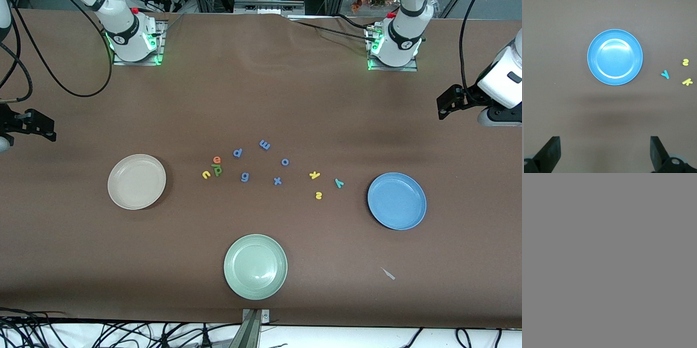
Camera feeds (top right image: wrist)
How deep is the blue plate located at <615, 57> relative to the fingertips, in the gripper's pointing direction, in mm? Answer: about 403 millimeters
